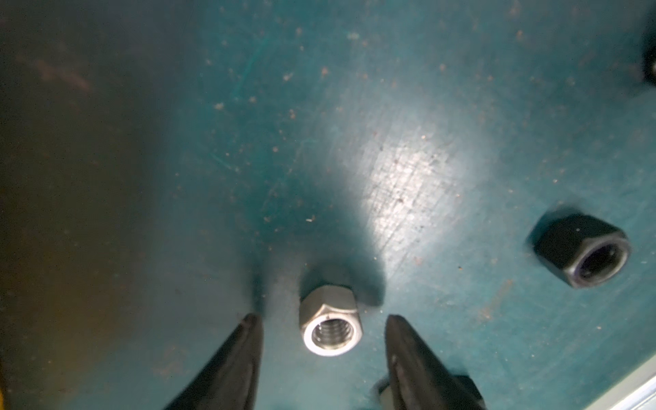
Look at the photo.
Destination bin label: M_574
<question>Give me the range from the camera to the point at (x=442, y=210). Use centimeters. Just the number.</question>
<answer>8.6</answer>
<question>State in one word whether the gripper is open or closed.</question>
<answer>Open</answer>
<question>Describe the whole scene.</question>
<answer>A gripper's two dark fingers reach over a worn blue-green surface with scattered specks and a bright reflection. A silver nut lies between the fingertips, with a black nut to the right and other dark pieces partly visible at the bottom and top right. A pale strip crosses the bottom right corner.</answer>
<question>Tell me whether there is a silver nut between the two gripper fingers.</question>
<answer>Yes, a silver nut sits between the gripper fingers.</answer>
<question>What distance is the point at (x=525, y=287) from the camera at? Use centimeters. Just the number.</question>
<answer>10.5</answer>
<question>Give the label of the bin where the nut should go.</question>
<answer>M_574</answer>
